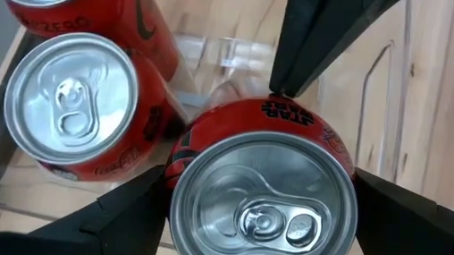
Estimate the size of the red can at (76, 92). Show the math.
Physical size ≈ 6.2 cm
Opposite edges: (41, 43), (131, 168)
Size in pixels = √((131 − 41)² + (168 − 43)²) = 154 px
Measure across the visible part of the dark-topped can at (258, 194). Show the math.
Physical size ≈ 5.1 cm
Opposite edges: (172, 202), (352, 187)
Size in pixels = √((352 − 172)² + (202 − 187)²) = 181 px
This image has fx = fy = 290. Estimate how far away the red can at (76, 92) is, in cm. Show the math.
Depth = focal length × physical size ÷ size in pixels = 290 × 6.2 ÷ 154 = 11.7 cm
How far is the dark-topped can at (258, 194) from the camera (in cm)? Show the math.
Depth = focal length × physical size ÷ size in pixels = 290 × 5.1 ÷ 181 = 8.2 cm
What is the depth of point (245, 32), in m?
0.255
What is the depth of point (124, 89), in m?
0.113
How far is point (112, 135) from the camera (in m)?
0.110
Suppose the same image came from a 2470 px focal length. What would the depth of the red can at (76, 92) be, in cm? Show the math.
Depth = focal length × physical size ÷ size in pixels = 2470 × 6.2 ÷ 154 = 99.4 cm
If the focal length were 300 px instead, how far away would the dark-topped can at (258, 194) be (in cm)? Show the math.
Depth = focal length × physical size ÷ size in pixels = 300 × 5.1 ÷ 181 = 8.5 cm
